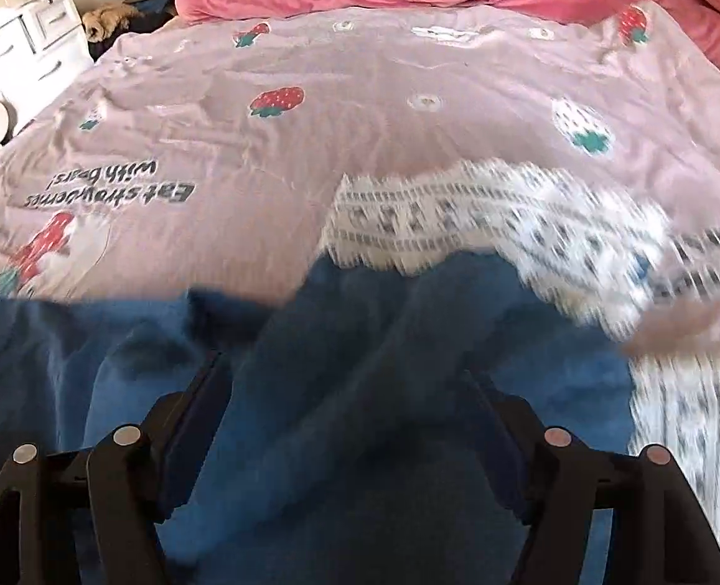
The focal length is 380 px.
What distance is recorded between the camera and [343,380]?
153 mm

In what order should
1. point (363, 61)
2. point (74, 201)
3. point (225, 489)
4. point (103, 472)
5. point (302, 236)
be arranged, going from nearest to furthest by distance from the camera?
point (103, 472) → point (225, 489) → point (302, 236) → point (74, 201) → point (363, 61)

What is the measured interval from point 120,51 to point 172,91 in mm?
405

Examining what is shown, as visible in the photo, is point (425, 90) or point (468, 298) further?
point (425, 90)

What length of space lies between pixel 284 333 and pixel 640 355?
177 mm

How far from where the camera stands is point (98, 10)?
1038mm

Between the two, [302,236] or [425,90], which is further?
[425,90]

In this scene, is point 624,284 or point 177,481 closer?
point 177,481

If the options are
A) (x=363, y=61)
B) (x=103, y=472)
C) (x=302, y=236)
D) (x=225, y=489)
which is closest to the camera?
(x=103, y=472)

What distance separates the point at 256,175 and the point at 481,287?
0.19 metres

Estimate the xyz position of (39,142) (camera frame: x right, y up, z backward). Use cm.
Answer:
(-50.1, 22.3, -40.3)

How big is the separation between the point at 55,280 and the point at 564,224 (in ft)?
1.20

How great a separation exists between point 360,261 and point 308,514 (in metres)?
0.14

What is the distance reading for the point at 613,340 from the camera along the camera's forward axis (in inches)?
6.20

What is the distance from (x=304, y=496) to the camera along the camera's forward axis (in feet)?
0.43

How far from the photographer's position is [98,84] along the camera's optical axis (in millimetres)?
499

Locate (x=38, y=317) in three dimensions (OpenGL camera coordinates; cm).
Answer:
(-20.5, -2.1, -18.0)

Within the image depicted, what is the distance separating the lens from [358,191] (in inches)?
9.85

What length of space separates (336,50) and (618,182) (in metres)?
0.36

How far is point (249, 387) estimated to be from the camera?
0.503ft

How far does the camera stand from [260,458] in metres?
0.14

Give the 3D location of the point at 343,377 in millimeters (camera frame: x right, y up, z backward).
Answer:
(-6, -35, -154)

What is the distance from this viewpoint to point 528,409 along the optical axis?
0.285ft
